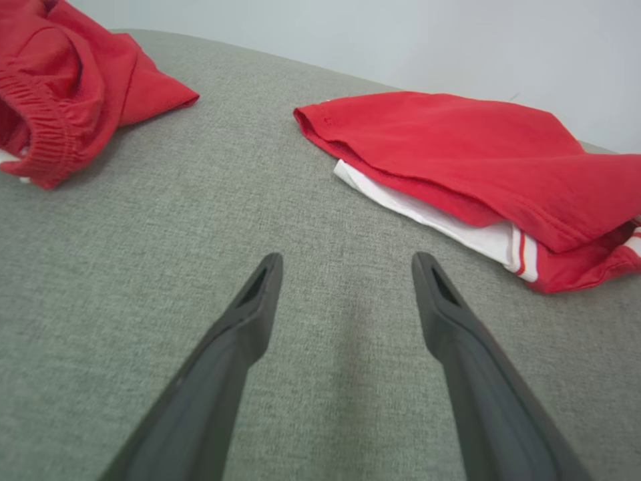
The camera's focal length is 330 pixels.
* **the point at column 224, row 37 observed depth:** 53 cm
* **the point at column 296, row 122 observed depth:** 24 cm
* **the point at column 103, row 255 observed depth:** 15 cm
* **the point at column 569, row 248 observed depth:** 18 cm
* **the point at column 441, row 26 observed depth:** 49 cm
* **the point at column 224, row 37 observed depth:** 53 cm
